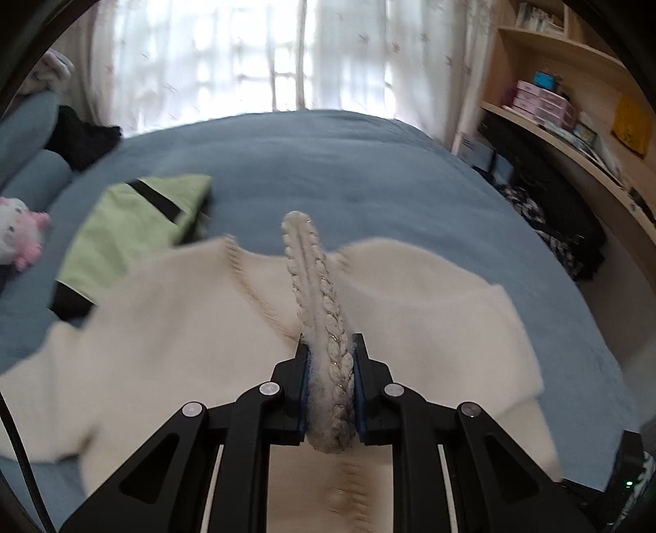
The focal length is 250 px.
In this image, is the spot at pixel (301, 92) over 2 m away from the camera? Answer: No
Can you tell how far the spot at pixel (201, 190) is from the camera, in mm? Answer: Around 362 mm
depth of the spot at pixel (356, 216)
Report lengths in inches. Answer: Around 16.8 in
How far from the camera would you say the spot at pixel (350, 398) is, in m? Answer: Around 0.090 m
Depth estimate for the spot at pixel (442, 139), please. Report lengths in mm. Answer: Around 1008 mm
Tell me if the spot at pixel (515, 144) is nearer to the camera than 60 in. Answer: Yes
